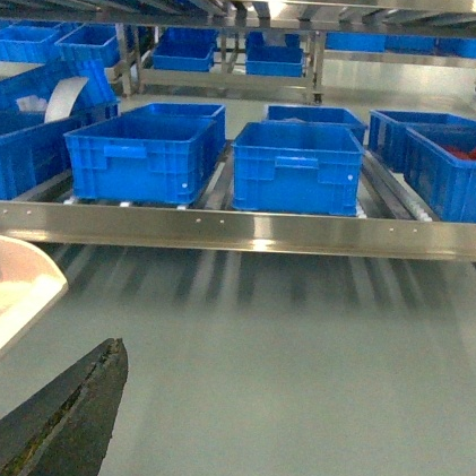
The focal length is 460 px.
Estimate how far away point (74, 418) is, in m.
0.079
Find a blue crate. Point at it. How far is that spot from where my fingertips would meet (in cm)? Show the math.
Where the fingertips would meet: at (311, 357), depth ≈ 10.1 cm
Blue crate: at (293, 167), depth ≈ 108.2 cm
Ahead = object depth - fingertip depth = 108.2 - 10.1 = 98.1 cm
Right of the fingertips ≈ 4.4 cm
Down from the fingertips ≈ -23.1 cm
Distance = √(ahead² + right² + down²) = √(98.1² + 4.4² + (-23.1)²) = 100.9 cm
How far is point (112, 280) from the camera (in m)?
1.454
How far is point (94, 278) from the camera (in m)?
1.466
